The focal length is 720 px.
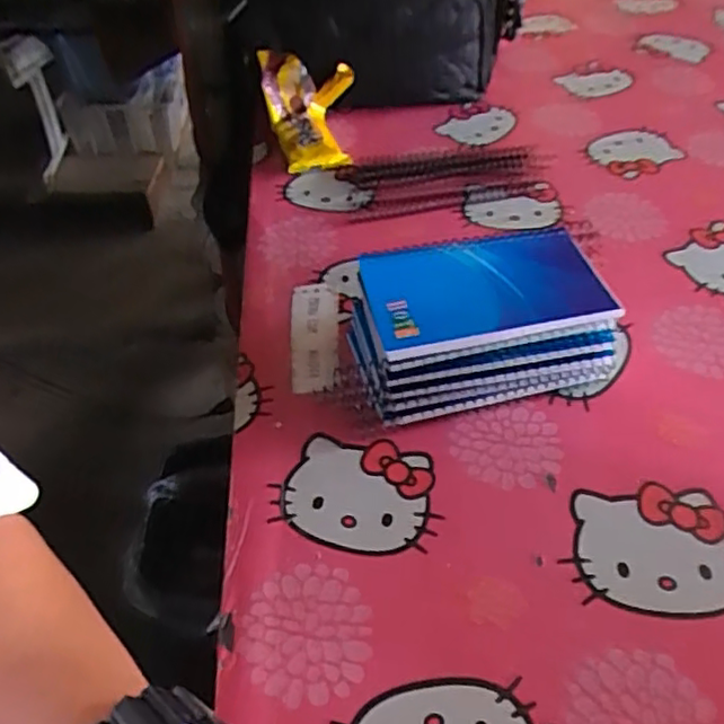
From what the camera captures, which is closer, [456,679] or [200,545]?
[456,679]

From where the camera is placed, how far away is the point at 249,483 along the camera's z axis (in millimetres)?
398

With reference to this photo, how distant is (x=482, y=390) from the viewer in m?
0.407

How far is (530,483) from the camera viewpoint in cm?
39.0

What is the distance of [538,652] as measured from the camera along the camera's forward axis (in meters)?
0.320

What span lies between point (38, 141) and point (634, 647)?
84.21 inches

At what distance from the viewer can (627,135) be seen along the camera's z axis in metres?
0.652

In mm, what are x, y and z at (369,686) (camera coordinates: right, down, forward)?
(3, 142, 315)

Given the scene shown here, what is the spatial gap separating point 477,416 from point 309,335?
0.130 metres

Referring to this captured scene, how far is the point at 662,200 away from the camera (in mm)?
572

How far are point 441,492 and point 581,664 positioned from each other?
10.8 centimetres

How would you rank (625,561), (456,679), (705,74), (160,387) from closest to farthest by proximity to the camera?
(456,679), (625,561), (705,74), (160,387)

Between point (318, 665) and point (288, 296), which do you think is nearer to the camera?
point (318, 665)

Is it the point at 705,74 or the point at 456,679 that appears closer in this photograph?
the point at 456,679

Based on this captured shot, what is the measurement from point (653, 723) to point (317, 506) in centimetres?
18.4

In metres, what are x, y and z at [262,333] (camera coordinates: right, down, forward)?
(-0.068, -0.020, 0.491)

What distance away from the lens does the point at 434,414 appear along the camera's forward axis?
41.5 centimetres

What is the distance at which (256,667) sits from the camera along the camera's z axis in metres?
0.325

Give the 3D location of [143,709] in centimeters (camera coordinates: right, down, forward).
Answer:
(-6.8, 10.8, 22.2)

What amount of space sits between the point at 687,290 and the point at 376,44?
0.368 m

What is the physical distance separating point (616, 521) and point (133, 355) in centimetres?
162.4

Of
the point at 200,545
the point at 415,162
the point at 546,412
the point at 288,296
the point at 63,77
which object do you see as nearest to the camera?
the point at 546,412

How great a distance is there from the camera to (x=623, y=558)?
35.0cm
